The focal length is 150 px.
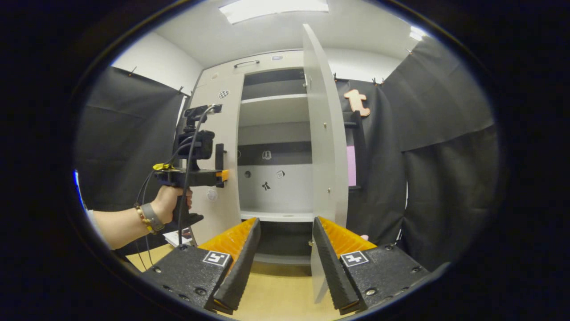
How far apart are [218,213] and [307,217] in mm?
307

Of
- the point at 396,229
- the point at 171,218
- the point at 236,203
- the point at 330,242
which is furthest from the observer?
the point at 396,229

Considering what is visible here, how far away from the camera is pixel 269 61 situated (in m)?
0.468

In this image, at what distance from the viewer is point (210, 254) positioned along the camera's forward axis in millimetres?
65

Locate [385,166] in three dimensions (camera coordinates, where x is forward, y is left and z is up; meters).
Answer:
(0.803, -0.684, -0.023)

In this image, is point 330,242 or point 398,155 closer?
point 330,242

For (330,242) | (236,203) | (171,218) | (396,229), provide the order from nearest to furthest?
1. (330,242)
2. (171,218)
3. (236,203)
4. (396,229)

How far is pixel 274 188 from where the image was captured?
29.78 inches

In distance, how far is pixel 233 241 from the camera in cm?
9.7

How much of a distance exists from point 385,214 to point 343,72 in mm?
1346

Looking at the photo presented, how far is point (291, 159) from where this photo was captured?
75.0cm

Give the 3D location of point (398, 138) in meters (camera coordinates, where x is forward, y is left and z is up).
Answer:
(0.801, -0.840, 0.216)

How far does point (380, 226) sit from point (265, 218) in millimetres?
857

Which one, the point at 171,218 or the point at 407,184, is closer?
the point at 171,218

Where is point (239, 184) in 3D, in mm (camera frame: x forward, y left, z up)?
(784, 269, -136)

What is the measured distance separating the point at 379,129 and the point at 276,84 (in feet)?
2.530

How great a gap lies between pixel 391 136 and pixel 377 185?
420mm

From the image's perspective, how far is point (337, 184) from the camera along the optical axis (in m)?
0.145

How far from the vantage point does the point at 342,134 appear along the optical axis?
0.479ft

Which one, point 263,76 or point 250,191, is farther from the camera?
point 250,191

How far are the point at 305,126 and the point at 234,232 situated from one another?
70.6 cm

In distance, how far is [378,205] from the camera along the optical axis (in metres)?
0.783

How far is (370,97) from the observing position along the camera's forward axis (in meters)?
0.868
